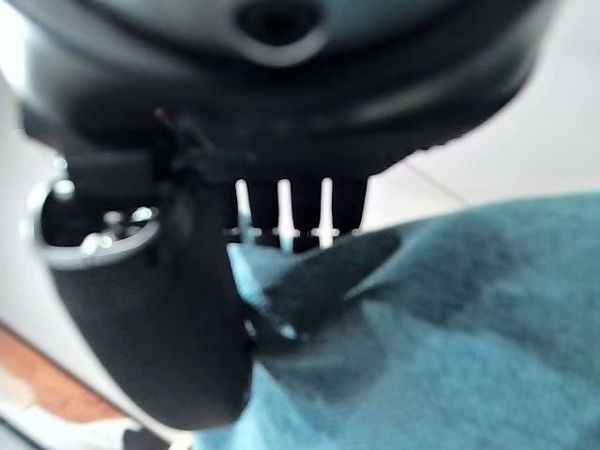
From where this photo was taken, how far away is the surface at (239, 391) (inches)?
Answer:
It's about 3.2 inches away.
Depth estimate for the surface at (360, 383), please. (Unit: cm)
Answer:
It's roughly 8.2 centimeters from the lens.
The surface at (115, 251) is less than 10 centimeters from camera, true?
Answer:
Yes
